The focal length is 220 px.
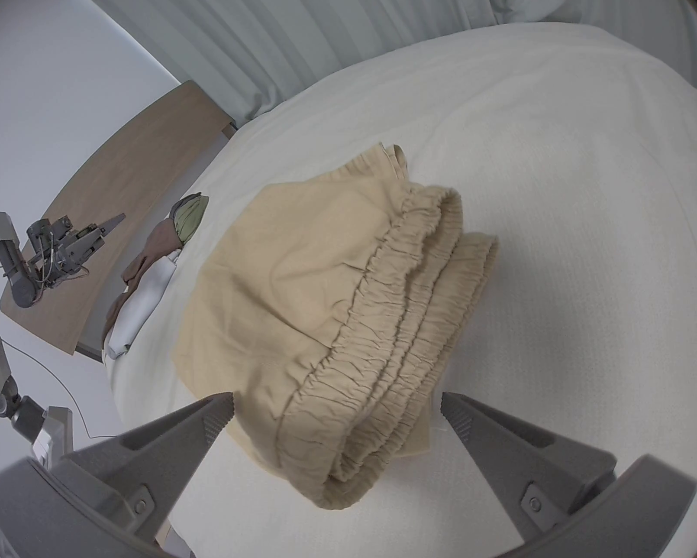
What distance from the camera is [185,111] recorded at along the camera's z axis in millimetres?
878

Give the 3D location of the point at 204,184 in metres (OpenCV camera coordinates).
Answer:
(-0.548, -0.366, 0.724)

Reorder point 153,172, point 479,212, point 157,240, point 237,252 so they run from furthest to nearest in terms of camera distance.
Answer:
point 153,172 → point 157,240 → point 237,252 → point 479,212

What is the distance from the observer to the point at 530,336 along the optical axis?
0.091m

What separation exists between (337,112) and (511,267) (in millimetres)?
472

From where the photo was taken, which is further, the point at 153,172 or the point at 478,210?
the point at 153,172

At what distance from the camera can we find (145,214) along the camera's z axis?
30.01 inches

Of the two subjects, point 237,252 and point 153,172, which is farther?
point 153,172

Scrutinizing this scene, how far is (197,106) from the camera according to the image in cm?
92.9

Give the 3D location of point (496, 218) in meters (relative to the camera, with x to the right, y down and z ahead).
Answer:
(0.096, -0.039, 0.128)

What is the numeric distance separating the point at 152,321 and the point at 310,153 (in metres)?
0.438

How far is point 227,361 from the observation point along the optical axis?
0.387 ft

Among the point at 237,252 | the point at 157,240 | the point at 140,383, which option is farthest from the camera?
the point at 157,240

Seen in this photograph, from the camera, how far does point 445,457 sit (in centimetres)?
8.4

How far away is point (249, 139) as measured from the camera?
2.469ft

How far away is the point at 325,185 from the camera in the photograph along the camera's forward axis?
19.2cm

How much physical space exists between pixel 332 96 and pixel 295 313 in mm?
669

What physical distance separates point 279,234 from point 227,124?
4.799 feet

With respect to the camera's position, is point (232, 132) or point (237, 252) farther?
point (232, 132)

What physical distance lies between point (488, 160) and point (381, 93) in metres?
0.347

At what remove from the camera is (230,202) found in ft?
1.379

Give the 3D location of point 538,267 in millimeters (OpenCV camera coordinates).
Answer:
(105, -7, 102)
